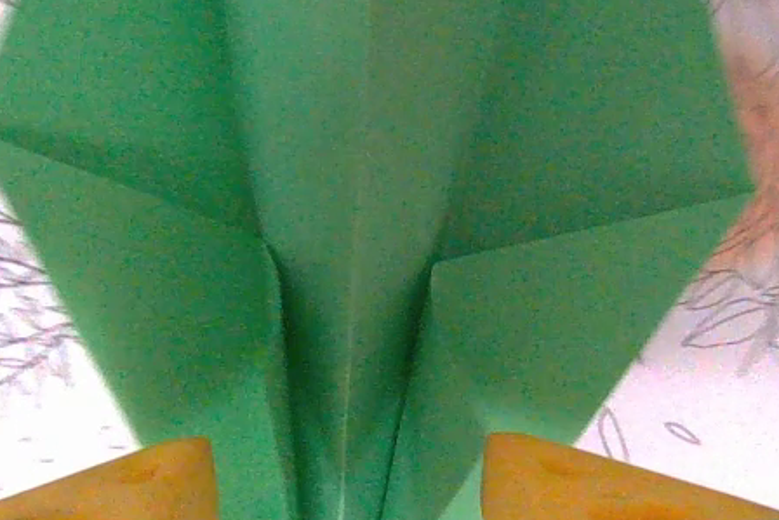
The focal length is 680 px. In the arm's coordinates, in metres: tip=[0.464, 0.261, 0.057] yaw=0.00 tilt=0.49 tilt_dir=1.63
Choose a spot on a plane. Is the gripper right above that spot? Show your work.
Plane: at (355, 143)
Spot straight below the gripper: (353, 430)
Error right in the image ≈ 0.002 m
Error up in the image ≈ 0.047 m
Image right, in the arm's axes = (cos(yaw), sin(yaw)) = (cos(0.00), sin(0.00)) = (1.000, 0.000)
Image up, in the arm's axes = (-sin(yaw), cos(yaw)) = (0.000, 1.000)
Move = error right × image right + error up × image up = 0.002 × (1.000, 0.000) + 0.047 × (0.000, 1.000) = (0.002, 0.047) m
Target = tip + move = (0.464, 0.261) + (0.002, 0.047) = (0.466, 0.308) m
Length of the move = √(0.002² + 0.047²) = 0.047 m
Lined up (within 0.02 m)? 0.047 ≥ 0.02, so no
